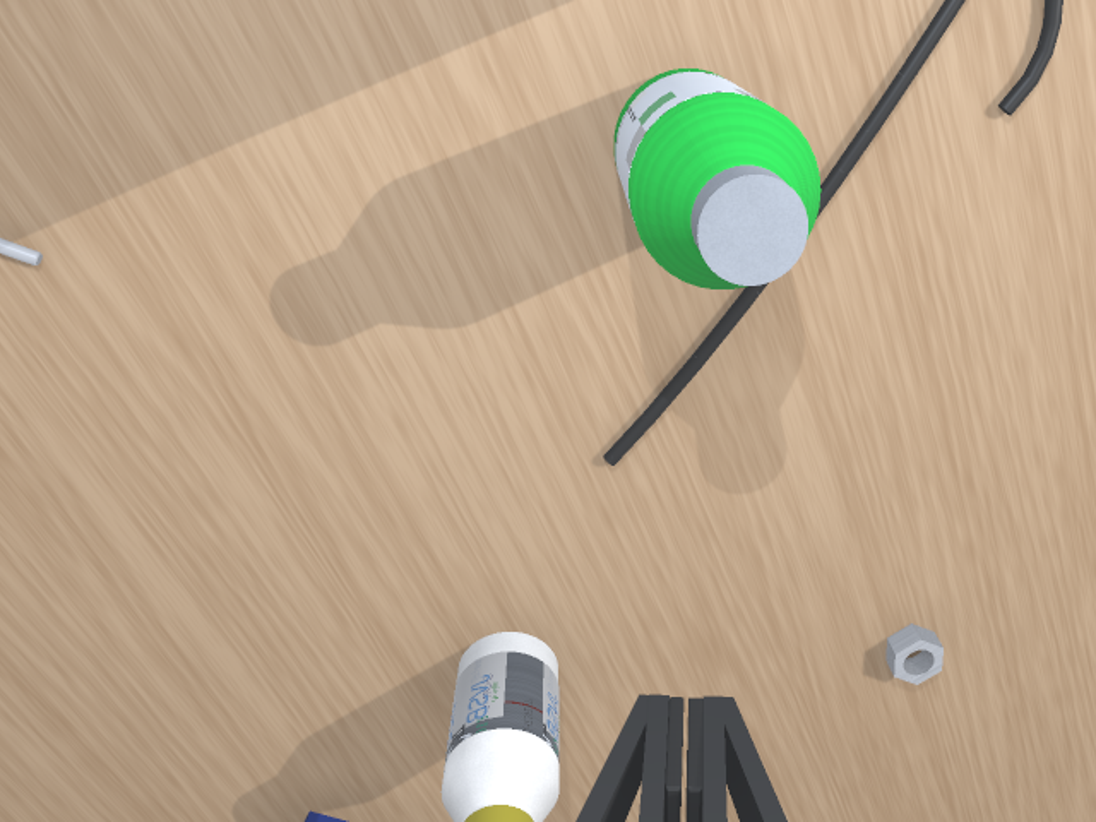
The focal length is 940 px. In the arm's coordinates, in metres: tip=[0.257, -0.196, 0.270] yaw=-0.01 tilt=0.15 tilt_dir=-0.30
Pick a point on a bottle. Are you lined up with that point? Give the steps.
Bottle: at (714, 180)
Going straight down, the gripper lands at: (605, 267)
Gap right in the picture ≈ 0.023 m
Gap up in the picture ≈ 0.060 m
Picture right, in the arm's axes = (cos(yaw), sin(yaw)) = (cos(-0.01), sin(-0.01)) = (1.000, -0.010)
Picture up, in the arm's axes = (-sin(yaw), cos(yaw)) = (0.010, 1.000)
Move = gap right × picture right + gap up × picture up = 0.023 × (1.000, -0.010) + 0.060 × (0.010, 1.000) = (0.024, 0.060) m
Target = tip + move = (0.257, -0.196) + (0.024, 0.060) = (0.281, -0.136) m
Distance to move = √(0.024² + 0.060²) = 0.065 m
Lined up (within 0.02 m)? 0.065 ≥ 0.02, so no
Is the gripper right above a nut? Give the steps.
Nut: at (918, 663)
Going straight down, the gripper lands at: (605, 267)
Gap right in the picture ≈ 0.161 m
Gap up in the picture ≈ -0.215 m
Picture right, in the arm's axes = (cos(yaw), sin(yaw)) = (cos(-0.01), sin(-0.01)) = (1.000, -0.010)
Picture up, in the arm's axes = (-sin(yaw), cos(yaw)) = (0.010, 1.000)
Move = gap right × picture right + gap up × picture up = 0.161 × (1.000, -0.010) + (-0.215) × (0.010, 1.000) = (0.159, -0.217) m
Target = tip + move = (0.257, -0.196) + (0.159, -0.217) = (0.416, -0.413) m
Distance to move = √(0.159² + (-0.217)²) = 0.269 m
Lined up (within 0.02 m)? 0.269 ≥ 0.02, so no
